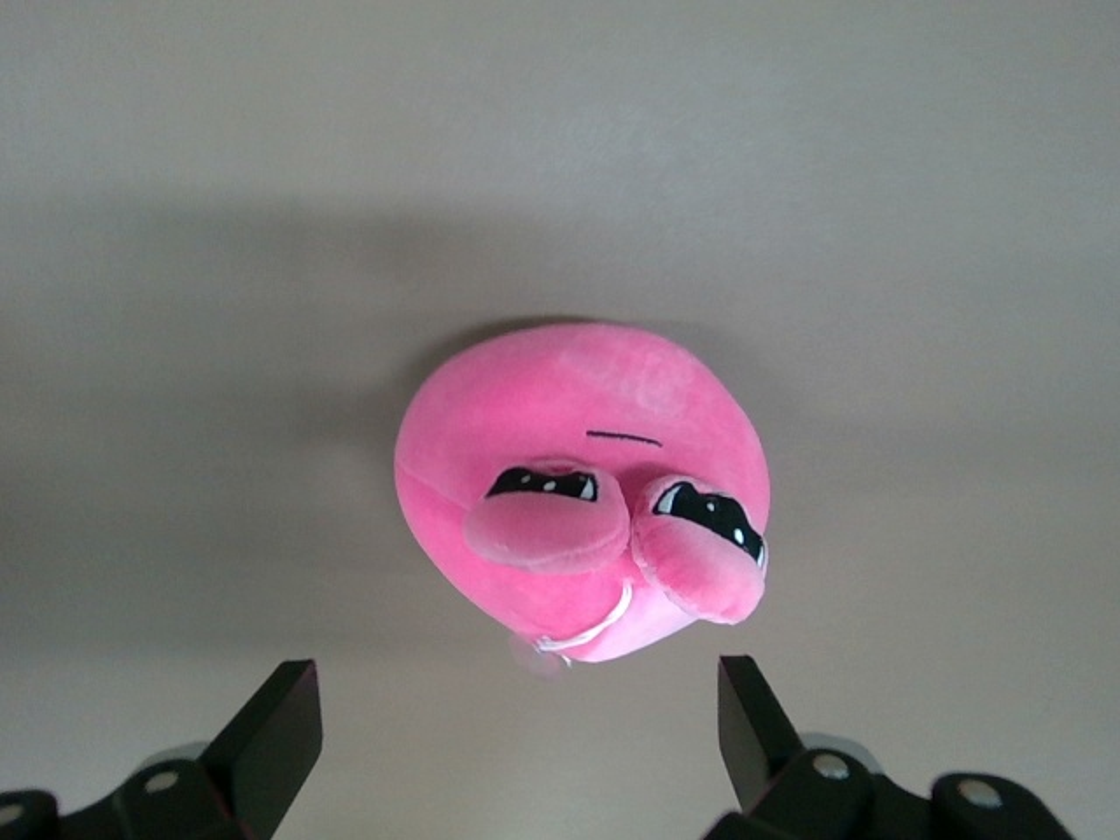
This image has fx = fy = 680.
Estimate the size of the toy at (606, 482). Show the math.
True span ≈ 16.9 cm
Edges: (417, 537), (757, 439)
Span in the image = √((757 − 417)² + (537 − 439)²) = 354 px
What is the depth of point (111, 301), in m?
0.358
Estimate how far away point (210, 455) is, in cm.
38.9
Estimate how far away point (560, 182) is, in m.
0.352
